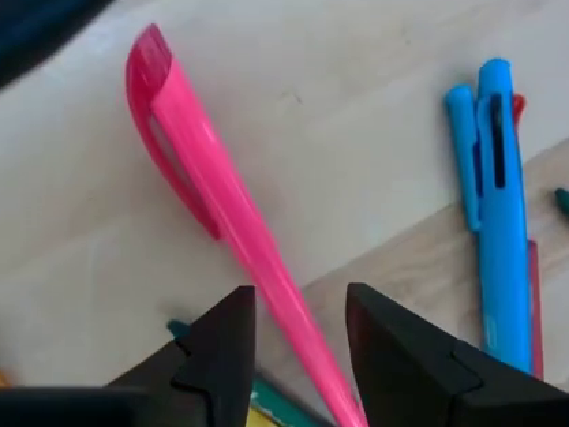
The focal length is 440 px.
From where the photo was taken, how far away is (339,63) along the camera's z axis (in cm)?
12.5

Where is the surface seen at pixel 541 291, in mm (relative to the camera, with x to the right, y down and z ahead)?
(93, 28, 162)

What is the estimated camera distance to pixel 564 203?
0.506 ft

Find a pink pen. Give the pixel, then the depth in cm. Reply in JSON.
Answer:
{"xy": [220, 198], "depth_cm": 11.3}

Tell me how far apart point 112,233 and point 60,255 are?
0.014 meters

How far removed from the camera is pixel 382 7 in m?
0.126

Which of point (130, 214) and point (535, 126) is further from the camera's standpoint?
point (535, 126)

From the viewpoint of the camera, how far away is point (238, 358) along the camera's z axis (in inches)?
2.90

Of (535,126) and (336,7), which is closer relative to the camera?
(336,7)

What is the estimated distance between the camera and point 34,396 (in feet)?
0.112

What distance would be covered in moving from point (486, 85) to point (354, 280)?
68mm

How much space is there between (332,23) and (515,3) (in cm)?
6.1

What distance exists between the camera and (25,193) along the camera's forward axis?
0.105m

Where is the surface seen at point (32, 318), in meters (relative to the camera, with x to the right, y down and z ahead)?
(-0.066, 0.027, 0.110)

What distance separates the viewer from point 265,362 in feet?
0.436

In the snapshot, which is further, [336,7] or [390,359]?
[336,7]

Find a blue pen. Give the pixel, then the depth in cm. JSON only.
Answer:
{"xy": [500, 212], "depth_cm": 13.8}

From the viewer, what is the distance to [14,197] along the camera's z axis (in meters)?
0.105
